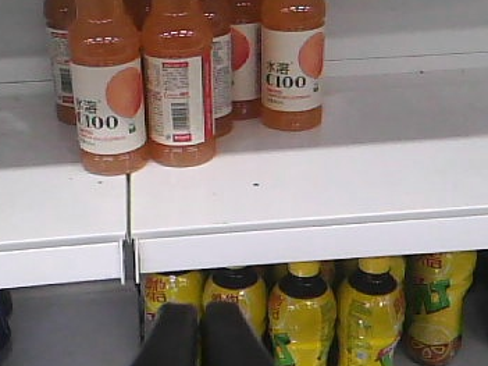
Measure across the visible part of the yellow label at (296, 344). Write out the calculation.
True size ≈ 5.6 cm
Edges: (273, 343), (329, 346)
Size in pixels = √((329 - 273)² + (346 - 343)²) = 56 px
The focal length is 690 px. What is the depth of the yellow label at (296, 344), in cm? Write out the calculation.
Depth = focal length · true size / size in pixels = 690 · 5.6 / 56 = 69.0 cm
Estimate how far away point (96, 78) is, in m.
0.584
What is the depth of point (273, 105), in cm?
70.6
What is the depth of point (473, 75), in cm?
83.9
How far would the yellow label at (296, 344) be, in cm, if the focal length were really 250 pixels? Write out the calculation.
Depth = focal length · true size / size in pixels = 250 · 5.6 / 56 = 25.0 cm
